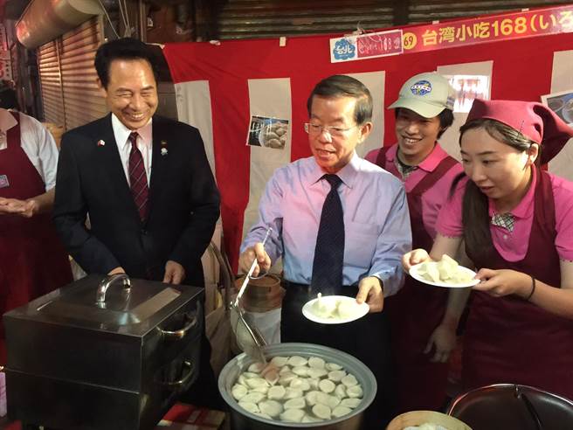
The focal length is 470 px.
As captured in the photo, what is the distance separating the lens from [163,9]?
473 centimetres

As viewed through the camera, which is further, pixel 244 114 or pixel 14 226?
pixel 244 114

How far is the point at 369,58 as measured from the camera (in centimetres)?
379

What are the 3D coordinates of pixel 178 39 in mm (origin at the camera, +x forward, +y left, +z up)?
(4875, 1125, 1826)

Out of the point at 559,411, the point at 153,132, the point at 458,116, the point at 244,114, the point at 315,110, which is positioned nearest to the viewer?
the point at 559,411

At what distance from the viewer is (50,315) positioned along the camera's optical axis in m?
1.37

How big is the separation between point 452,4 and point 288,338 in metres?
3.66

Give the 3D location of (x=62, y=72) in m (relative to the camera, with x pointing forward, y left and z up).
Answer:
(7.15, 3.43, 2.17)

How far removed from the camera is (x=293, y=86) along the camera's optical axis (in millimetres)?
4109

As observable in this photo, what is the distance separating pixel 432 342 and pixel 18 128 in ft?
8.45

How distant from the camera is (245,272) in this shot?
78.0 inches

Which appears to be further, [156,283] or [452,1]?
[452,1]

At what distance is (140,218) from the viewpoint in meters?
2.35

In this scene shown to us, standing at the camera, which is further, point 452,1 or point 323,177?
point 452,1

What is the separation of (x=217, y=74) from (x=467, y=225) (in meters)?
2.98

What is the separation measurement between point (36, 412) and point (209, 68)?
3.47 meters

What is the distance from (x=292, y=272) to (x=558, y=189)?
1159 mm

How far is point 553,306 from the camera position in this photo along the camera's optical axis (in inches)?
69.3

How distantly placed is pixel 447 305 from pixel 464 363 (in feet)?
0.99

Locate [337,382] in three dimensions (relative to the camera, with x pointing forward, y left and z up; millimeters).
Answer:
(1678, -183, -600)

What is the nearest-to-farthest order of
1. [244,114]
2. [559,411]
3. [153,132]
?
1. [559,411]
2. [153,132]
3. [244,114]

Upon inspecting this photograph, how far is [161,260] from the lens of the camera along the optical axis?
7.97ft

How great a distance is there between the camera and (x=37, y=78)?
942 centimetres
